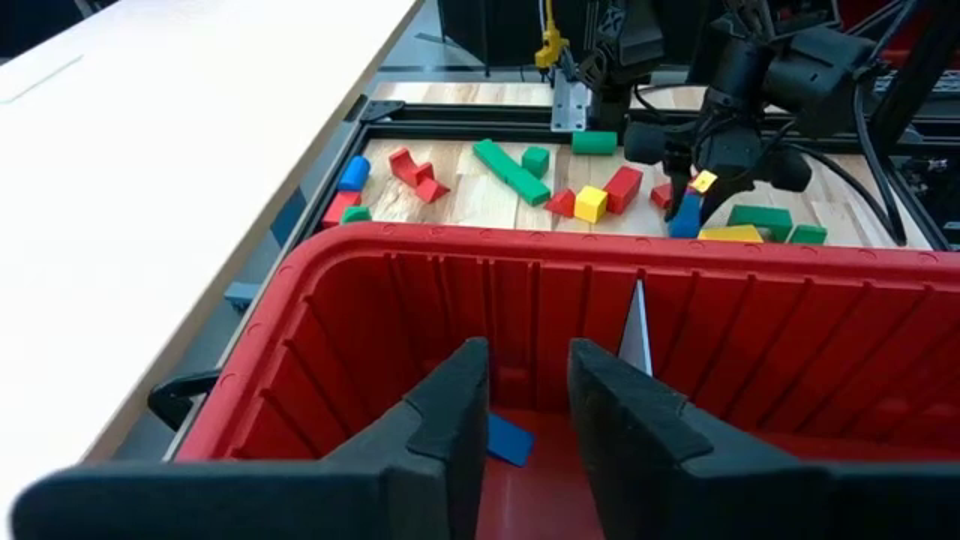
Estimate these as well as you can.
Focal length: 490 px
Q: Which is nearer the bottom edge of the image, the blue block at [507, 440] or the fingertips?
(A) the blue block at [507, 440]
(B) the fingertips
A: A
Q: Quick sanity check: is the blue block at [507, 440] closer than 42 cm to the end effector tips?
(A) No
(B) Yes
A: B
